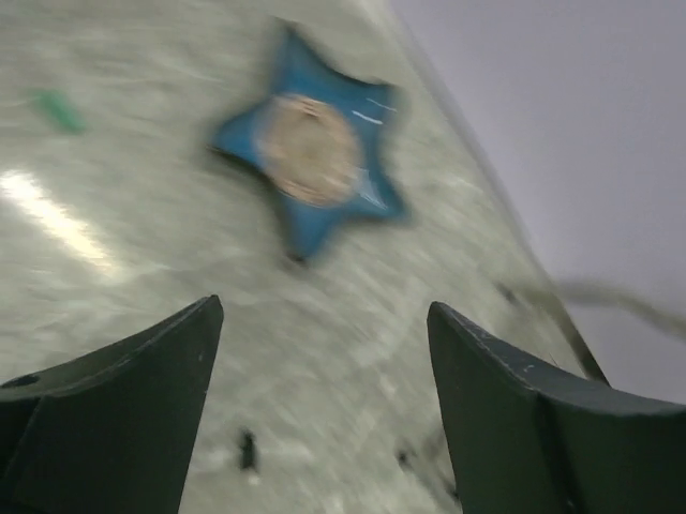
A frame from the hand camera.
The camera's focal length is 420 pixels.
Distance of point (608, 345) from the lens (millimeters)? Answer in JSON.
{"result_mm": 689}
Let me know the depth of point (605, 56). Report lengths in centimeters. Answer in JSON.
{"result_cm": 40.0}
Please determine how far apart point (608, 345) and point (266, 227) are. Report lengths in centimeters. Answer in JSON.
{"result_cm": 61.8}
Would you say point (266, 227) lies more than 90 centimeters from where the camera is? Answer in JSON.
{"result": false}
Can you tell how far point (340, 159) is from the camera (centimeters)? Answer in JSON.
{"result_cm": 42.9}
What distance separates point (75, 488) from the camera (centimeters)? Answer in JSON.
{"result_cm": 7.2}
